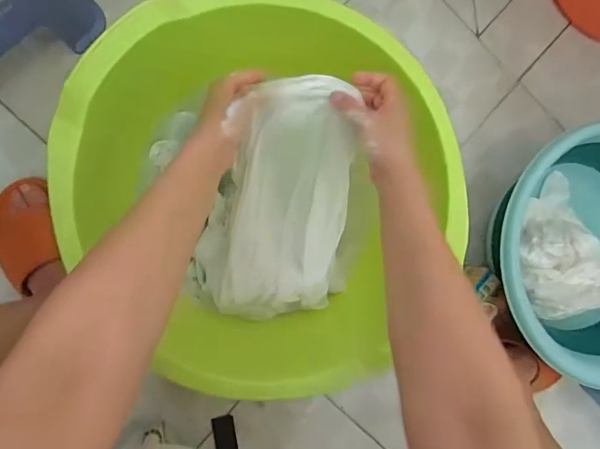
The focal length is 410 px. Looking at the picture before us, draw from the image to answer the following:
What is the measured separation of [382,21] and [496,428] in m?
0.599

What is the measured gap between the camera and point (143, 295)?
0.292 metres

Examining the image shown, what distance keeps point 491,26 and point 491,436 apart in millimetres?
662

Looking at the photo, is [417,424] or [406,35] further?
[406,35]

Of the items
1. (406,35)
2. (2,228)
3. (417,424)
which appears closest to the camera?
(417,424)

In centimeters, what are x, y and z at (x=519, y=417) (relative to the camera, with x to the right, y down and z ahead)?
(13.8, 12.3, 27.0)

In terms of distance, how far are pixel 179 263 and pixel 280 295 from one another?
0.212 meters

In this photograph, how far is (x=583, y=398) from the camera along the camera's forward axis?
2.398ft

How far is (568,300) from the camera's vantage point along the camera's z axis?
1.998 feet

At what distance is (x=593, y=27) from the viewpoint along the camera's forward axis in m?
0.727

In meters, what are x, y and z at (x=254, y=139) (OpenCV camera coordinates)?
(-0.056, -0.104, 0.495)

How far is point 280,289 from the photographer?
52.1 centimetres

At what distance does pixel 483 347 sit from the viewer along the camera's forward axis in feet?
0.970

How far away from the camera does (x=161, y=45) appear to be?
521 mm

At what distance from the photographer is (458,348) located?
29.9cm

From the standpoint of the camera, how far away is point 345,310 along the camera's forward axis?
1.935 feet

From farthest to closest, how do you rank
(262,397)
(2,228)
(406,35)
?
(406,35) → (2,228) → (262,397)

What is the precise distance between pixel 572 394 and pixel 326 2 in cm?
74.6

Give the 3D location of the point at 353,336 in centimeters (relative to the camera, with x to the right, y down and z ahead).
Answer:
(7.4, 15.7, 58.5)

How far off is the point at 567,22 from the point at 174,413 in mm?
900

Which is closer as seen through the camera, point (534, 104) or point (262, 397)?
point (262, 397)

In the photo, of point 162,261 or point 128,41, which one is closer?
point 162,261

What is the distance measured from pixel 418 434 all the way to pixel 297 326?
317 mm
